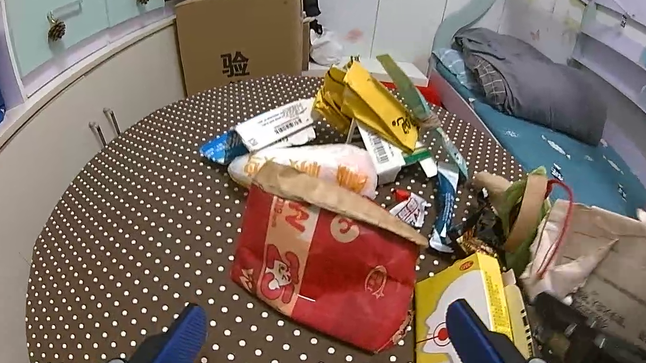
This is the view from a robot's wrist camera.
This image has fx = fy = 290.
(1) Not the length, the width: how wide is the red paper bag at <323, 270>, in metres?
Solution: About 0.112 m.
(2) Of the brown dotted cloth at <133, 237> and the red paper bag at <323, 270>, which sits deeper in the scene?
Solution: The brown dotted cloth, I'd say.
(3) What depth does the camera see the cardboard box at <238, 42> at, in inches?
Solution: Approximately 34.0 in.
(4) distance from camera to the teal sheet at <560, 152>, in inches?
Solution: Depth: 37.8 in.
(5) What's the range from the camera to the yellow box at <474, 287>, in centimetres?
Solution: Around 14.8 cm.
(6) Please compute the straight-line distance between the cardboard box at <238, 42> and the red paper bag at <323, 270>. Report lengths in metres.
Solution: It's about 1.013 m.
